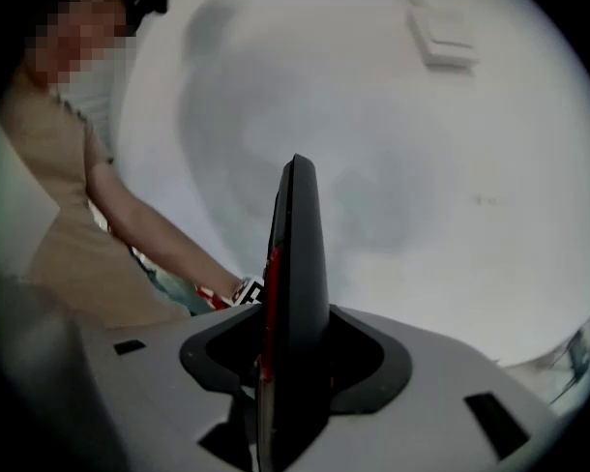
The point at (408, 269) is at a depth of 311 mm.
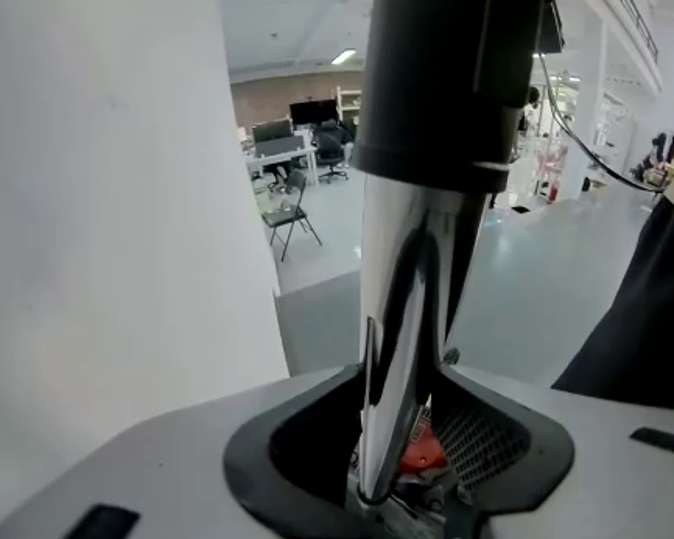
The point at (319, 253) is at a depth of 2544 mm.
